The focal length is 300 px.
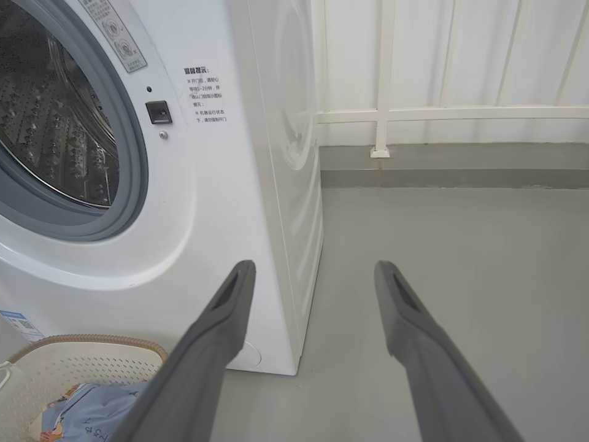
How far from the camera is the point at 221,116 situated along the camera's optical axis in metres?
0.267

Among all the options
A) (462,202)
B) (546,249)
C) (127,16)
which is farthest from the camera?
(462,202)

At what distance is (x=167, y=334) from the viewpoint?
0.498 meters

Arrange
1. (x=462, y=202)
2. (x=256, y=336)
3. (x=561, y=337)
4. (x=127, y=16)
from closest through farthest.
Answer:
(x=127, y=16)
(x=256, y=336)
(x=561, y=337)
(x=462, y=202)

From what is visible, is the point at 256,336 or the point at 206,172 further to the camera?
the point at 256,336

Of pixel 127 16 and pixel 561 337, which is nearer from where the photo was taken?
pixel 127 16

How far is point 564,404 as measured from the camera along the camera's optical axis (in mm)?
429

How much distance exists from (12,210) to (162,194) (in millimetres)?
248

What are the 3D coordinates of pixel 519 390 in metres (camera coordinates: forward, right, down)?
(0.456, 0.354, 0.267)

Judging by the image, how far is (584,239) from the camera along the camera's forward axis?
0.708 meters

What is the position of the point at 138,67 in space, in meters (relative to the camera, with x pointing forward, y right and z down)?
(0.274, -0.141, -0.139)

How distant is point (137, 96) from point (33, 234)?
1.016ft

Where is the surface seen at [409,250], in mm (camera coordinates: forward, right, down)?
(754, 288, 75)

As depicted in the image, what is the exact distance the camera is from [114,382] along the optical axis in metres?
0.531

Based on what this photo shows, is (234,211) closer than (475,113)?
Yes

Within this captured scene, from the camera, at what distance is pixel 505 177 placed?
92.1 cm

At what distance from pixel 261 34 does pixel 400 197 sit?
779 millimetres

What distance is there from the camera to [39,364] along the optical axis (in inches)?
19.20

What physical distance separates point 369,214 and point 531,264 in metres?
0.412

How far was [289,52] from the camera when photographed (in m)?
0.393

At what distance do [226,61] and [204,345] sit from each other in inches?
9.16

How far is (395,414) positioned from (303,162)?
1.379 feet

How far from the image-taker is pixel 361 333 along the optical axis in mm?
579
